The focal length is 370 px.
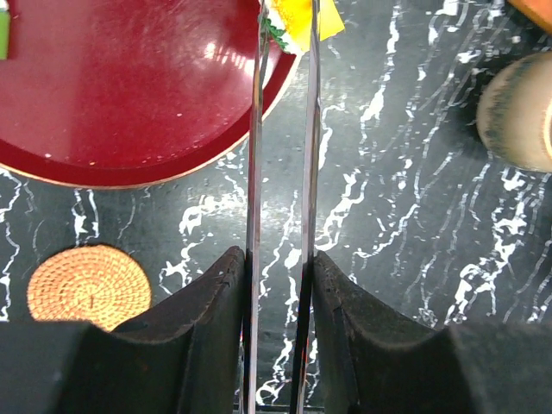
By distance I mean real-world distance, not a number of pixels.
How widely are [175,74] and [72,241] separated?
0.536 feet

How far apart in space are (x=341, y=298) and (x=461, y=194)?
1.147ft

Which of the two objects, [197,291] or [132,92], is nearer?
[197,291]

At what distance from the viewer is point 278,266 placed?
368 mm

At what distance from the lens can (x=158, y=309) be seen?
0.281 feet

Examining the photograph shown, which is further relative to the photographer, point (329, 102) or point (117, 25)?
point (329, 102)

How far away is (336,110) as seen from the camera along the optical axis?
0.33 meters

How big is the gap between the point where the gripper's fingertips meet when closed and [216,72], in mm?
199

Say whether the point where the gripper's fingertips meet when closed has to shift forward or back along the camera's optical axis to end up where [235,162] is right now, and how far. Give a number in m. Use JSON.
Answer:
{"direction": "forward", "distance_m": 0.177}

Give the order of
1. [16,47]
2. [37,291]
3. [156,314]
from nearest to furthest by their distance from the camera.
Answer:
[156,314] → [16,47] → [37,291]

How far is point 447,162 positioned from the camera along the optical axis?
1.224 ft

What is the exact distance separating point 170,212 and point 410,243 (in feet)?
0.81

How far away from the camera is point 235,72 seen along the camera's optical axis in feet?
0.98

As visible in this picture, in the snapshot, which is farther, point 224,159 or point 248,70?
point 224,159

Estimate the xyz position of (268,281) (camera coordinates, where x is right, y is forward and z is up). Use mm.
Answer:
(-7, 371, -74)

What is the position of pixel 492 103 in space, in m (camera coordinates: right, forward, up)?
(0.188, 0.319, 0.090)

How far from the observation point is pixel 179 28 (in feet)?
0.92

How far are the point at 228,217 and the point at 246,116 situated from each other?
92 millimetres

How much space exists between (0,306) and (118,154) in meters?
0.17

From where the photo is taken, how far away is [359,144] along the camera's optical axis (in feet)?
1.13

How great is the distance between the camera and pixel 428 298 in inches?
16.74

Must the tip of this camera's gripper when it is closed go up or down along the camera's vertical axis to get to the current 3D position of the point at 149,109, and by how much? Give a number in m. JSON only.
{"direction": "up", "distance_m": 0.095}

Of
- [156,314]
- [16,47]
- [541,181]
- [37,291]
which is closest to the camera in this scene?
[156,314]

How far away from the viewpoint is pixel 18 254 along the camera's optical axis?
0.31 m

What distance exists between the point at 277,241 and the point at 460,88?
22.7 centimetres

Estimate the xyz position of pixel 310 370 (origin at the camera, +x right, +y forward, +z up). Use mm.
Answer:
(39, 421, -186)

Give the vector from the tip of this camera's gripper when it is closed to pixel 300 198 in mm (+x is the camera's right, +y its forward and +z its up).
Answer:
(23, 200, 27)
